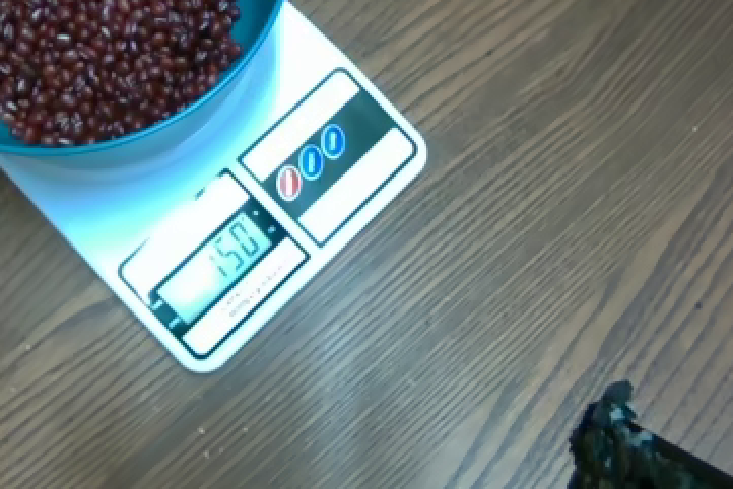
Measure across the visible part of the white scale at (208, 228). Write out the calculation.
True size ≈ 15.1 cm
Opposite edges: (96, 269), (338, 49)
Size in the image = √((338 - 96)² + (269 - 49)²) = 327 px
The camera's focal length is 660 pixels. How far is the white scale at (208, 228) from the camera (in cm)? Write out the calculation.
Depth = focal length · true size / size in the image = 660 · 15.1 / 327 = 30.5 cm
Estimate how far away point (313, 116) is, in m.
0.308
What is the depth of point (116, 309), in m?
0.307
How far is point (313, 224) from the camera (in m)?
0.302
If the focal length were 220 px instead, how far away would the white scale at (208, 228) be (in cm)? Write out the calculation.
Depth = focal length · true size / size in the image = 220 · 15.1 / 327 = 10.2 cm
